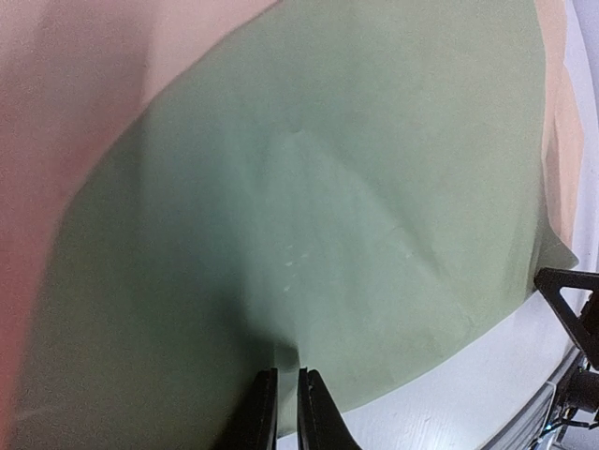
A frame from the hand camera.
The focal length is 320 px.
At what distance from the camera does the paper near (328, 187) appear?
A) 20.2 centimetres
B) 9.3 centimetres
B

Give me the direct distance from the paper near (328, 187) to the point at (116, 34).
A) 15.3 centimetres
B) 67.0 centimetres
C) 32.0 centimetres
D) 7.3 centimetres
D

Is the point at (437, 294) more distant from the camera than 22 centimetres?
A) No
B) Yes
A

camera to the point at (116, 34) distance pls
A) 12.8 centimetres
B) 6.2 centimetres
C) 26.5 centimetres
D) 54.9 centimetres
B

